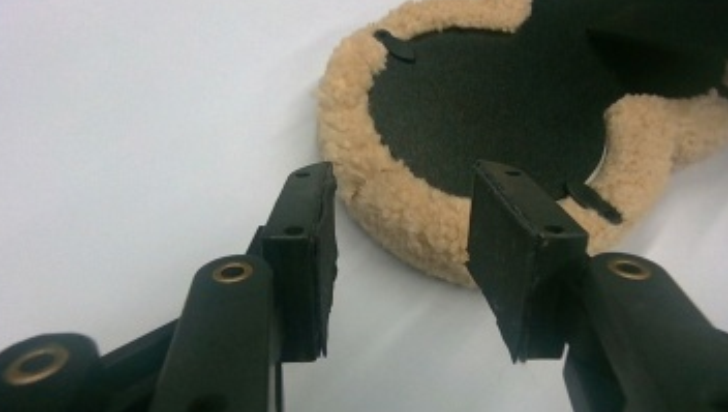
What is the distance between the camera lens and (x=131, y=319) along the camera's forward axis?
15.1 centimetres

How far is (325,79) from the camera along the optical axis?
7.01 inches

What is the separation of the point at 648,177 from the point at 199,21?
21.7 cm

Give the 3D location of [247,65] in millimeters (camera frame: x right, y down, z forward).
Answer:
(-56, -68, 219)

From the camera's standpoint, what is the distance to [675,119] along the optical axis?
0.170 meters

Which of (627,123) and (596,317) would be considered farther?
(627,123)

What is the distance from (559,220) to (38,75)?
23.1 cm

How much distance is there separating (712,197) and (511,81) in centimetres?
10.5

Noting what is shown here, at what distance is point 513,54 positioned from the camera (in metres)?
0.190

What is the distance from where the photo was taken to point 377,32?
0.190m

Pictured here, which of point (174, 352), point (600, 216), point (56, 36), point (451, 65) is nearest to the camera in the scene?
point (174, 352)

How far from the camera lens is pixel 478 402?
5.62 inches

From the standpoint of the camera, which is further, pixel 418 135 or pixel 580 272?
pixel 418 135

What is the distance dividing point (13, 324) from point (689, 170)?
0.901 ft

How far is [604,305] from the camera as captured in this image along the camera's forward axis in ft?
0.220

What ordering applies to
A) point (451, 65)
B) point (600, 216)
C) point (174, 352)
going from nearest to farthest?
point (174, 352)
point (600, 216)
point (451, 65)

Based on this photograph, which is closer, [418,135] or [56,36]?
[418,135]

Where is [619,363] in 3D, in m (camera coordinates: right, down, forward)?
(0.035, 0.022, 0.060)

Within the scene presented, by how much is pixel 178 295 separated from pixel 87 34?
5.94 inches

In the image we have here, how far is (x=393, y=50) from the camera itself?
0.609ft

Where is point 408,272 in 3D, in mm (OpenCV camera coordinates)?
(17, 25, 166)

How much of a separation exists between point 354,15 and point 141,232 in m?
0.157

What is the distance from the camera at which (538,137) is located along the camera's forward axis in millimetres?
166
